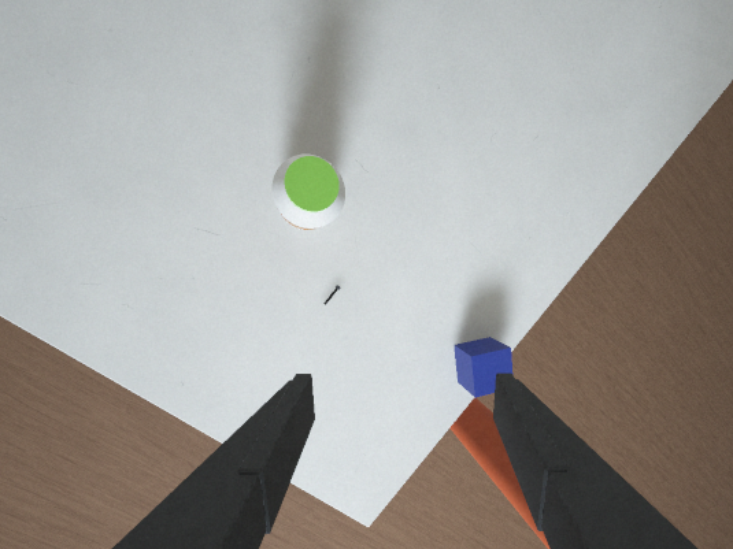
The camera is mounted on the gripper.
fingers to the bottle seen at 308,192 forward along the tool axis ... 119 mm
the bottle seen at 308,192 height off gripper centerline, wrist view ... up by 63 mm
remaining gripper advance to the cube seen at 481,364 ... 227 mm
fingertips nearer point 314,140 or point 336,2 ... point 314,140
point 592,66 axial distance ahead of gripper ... 333 mm
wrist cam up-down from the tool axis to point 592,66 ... up by 186 mm
